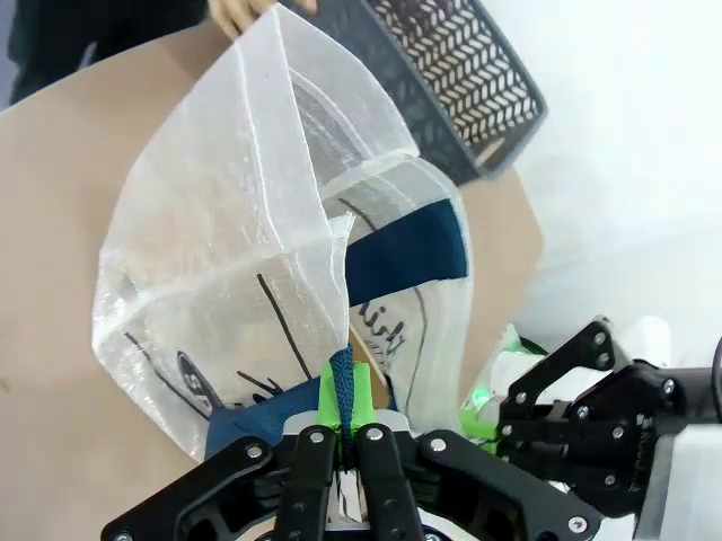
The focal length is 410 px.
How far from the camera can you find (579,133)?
1088 mm

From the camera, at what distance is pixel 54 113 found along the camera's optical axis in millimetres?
263

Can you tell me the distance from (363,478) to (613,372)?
0.138m

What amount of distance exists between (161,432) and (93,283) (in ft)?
0.446

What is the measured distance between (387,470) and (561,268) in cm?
155.2

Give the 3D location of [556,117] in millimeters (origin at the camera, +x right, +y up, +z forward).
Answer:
(608, 492, 1103)

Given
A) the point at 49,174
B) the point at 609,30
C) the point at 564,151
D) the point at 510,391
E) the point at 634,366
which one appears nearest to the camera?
the point at 634,366

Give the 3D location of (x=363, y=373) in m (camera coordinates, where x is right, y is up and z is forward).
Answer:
(0.001, -0.034, 0.139)

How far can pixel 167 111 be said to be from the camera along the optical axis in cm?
33.8

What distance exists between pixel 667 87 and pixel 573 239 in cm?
64.7

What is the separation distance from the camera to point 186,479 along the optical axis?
84 millimetres

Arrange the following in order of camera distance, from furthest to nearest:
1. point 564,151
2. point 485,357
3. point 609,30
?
1. point 564,151
2. point 609,30
3. point 485,357

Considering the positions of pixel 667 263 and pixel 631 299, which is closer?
pixel 667 263

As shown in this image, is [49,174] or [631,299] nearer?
[49,174]

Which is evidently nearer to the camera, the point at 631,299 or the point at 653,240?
the point at 653,240

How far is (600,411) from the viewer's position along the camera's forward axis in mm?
161

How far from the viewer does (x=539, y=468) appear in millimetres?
180

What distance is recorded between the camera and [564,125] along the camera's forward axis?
3.624 ft

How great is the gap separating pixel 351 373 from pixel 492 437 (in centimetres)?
11.1

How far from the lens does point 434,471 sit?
95mm

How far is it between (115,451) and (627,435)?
351 millimetres

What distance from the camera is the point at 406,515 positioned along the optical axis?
72 mm

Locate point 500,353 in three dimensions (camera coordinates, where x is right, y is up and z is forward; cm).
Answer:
(33.4, -18.4, 93.0)
